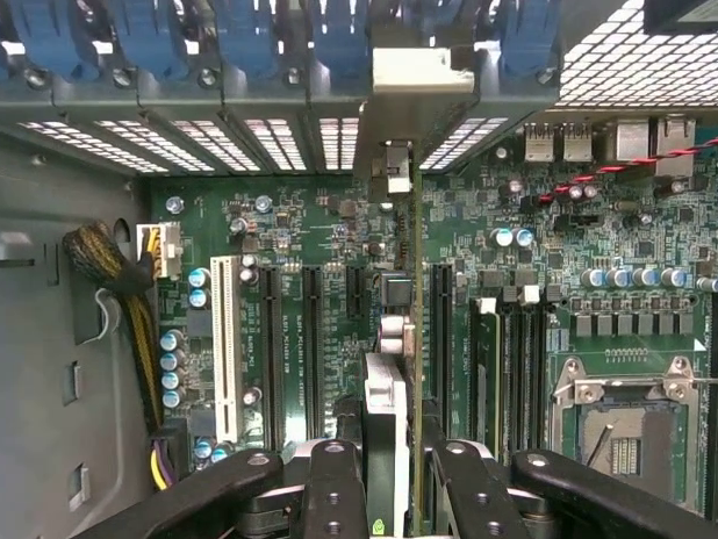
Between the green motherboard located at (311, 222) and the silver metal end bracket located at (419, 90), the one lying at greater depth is the green motherboard.
